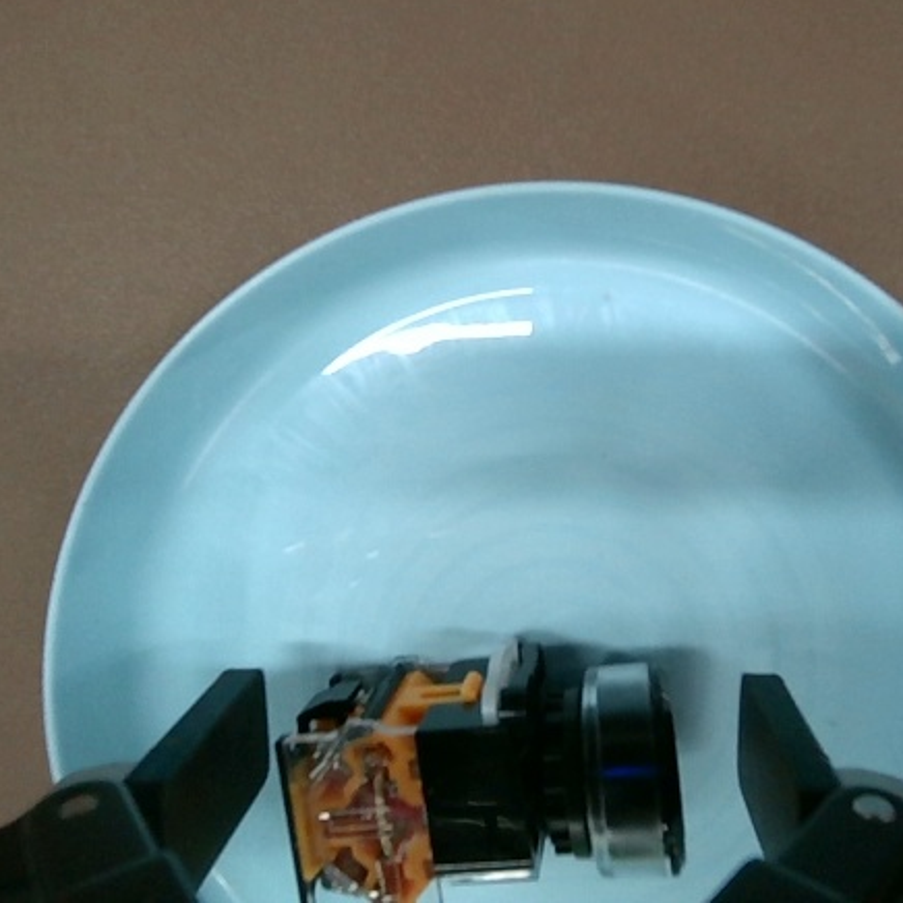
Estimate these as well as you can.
hmm, the light blue plate at (x=614, y=417)... left of my hand or right? -> right
In image space from the wrist cam, does the gripper go up or down toward the light blue plate at (x=614, y=417)? -> up
